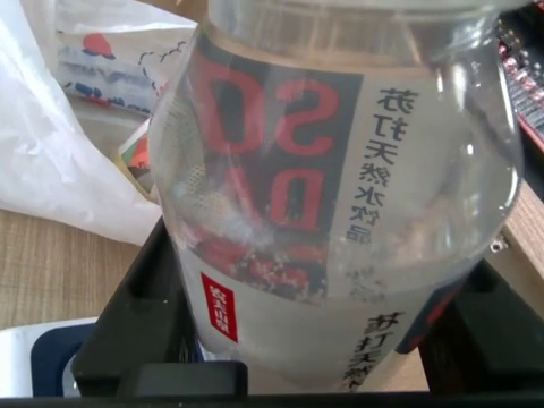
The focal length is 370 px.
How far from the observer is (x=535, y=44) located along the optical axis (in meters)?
1.802

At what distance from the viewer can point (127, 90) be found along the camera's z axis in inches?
14.64

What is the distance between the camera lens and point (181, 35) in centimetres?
37.2

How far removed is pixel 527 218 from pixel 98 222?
279mm

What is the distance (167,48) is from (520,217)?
34.0 centimetres

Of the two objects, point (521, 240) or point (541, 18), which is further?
point (541, 18)

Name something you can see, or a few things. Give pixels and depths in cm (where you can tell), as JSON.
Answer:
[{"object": "soda water bottle", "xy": [341, 194]}, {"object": "scanner", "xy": [25, 363], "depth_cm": 15.3}]

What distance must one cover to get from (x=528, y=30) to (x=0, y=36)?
2.298 meters

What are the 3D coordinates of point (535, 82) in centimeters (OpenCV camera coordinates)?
(122.8, -56.9, 174.9)

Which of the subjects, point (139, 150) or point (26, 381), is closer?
point (26, 381)

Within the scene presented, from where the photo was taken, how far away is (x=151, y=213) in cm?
23.3

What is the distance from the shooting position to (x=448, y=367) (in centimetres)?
8.1

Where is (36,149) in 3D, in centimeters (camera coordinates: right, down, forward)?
(-12.5, -2.9, 19.3)

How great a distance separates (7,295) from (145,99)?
24.1cm

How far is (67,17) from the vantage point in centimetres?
32.0

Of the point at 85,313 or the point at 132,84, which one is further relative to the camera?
the point at 132,84

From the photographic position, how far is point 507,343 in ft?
0.225

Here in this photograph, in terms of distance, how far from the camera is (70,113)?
0.193 m
